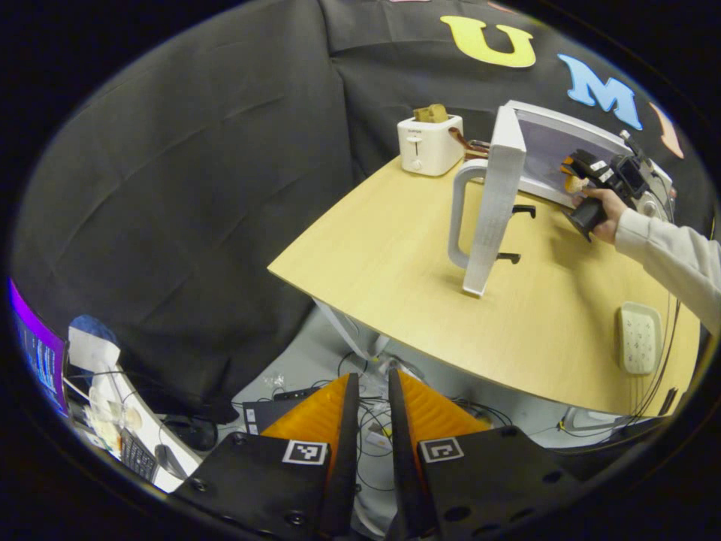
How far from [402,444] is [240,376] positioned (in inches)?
49.21

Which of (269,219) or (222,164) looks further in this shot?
(269,219)

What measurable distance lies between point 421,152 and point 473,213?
0.751 ft

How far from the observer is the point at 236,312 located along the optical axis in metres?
0.84

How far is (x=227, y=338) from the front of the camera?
0.85m

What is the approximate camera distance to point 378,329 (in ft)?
1.15

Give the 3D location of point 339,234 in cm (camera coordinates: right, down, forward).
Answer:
(-4.5, -8.7, 49.6)

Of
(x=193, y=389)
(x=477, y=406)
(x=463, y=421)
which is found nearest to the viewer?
(x=463, y=421)

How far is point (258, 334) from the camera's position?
3.276 ft

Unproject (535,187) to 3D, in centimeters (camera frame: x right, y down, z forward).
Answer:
(42.0, -23.2, 43.4)

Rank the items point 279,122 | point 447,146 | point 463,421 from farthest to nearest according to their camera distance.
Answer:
point 279,122 → point 447,146 → point 463,421

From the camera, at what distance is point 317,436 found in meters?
0.08

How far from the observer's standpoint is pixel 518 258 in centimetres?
25.3

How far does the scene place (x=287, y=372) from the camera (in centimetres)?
115.1

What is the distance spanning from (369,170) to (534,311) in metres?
1.01

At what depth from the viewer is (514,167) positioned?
0.525ft

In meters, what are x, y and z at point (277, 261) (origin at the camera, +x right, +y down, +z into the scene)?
(-0.175, -0.023, 0.483)

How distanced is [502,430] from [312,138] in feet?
3.08

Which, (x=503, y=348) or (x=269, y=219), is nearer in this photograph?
(x=503, y=348)

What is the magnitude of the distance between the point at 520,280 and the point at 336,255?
0.34 m

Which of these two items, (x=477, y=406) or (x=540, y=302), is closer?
(x=540, y=302)

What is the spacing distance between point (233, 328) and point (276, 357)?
43.2 cm

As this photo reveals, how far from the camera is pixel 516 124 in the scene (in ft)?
0.62
